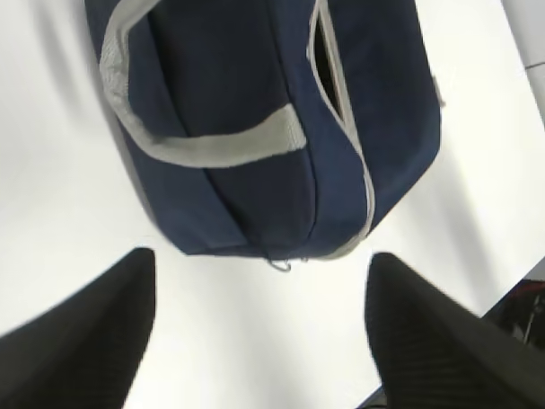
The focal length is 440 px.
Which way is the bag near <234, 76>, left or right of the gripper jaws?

left

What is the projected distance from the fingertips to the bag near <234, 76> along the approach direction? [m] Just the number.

0.130

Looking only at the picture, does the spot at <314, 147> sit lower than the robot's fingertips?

no

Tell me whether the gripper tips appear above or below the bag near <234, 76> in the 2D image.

below

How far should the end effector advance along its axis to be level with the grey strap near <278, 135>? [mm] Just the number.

102

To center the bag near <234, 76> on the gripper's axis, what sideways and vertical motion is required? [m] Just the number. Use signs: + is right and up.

(-0.015, 0.040)

